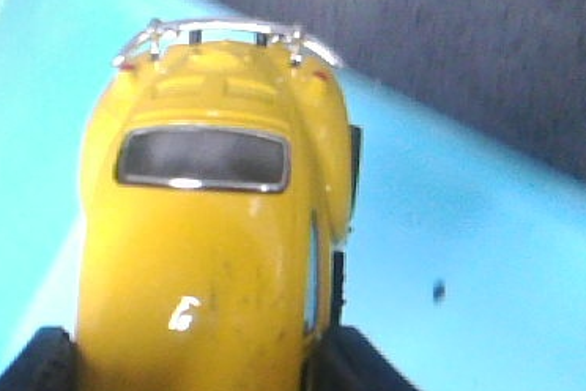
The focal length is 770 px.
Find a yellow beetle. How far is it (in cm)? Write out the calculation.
Pixel: (219, 153)
Endpoints: (79, 310), (326, 325)
Apparent span = sqrt((326 - 79)^2 + (325 - 310)^2) = 247 px
True span: about 3.5 cm
Depth = focal length * true span / apparent span = 770 * 3.5 / 247 = 10.9 cm
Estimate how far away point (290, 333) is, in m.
0.105
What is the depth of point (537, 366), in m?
0.270
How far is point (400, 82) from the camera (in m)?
0.317
